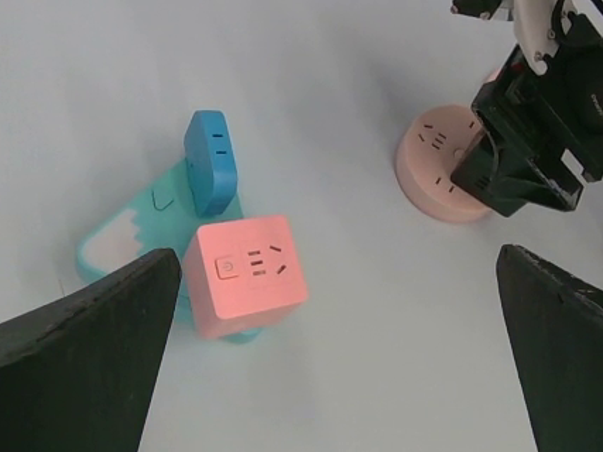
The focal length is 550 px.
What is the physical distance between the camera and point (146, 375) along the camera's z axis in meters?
0.132

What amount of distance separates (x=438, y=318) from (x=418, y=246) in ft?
0.197

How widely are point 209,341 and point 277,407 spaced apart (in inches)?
2.65

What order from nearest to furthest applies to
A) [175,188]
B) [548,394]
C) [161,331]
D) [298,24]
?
[548,394], [161,331], [175,188], [298,24]

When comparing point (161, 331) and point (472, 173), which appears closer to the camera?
point (161, 331)

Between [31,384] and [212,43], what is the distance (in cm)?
45.1

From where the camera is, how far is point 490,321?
17.15 inches

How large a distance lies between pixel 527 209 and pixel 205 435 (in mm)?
320

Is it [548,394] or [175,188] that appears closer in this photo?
[548,394]

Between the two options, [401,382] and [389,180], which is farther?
[389,180]

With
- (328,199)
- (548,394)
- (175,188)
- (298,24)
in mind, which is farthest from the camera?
(298,24)

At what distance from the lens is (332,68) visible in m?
0.500

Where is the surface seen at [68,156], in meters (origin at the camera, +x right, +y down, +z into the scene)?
(-0.181, -0.055, 0.441)

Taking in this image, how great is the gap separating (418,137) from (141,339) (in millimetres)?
368

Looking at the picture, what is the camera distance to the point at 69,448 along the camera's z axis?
0.319 ft

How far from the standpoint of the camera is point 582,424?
3.81 inches

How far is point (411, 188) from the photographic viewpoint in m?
0.454

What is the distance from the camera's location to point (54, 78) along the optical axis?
46.3 centimetres

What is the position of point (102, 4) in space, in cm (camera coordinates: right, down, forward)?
(-17.7, -19.7, 49.3)

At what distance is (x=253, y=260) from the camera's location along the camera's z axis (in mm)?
340

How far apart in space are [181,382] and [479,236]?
262mm

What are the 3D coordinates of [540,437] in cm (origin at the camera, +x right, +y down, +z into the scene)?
(5.2, 4.6, 11.8)

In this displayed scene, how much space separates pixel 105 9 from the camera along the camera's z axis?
19.37 inches
